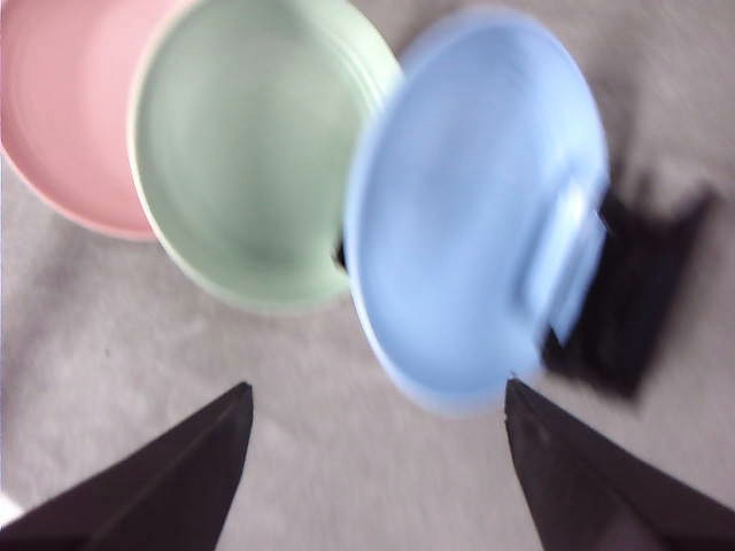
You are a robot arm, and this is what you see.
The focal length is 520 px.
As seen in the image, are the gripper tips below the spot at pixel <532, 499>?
No.
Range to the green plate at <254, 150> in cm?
32.9 cm.
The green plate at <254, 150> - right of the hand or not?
No.
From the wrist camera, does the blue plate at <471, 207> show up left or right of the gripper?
Right.
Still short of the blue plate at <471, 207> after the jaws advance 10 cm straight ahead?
Yes.
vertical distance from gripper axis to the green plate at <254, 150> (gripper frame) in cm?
2.6 cm up.
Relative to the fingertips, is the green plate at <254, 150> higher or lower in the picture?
Higher.
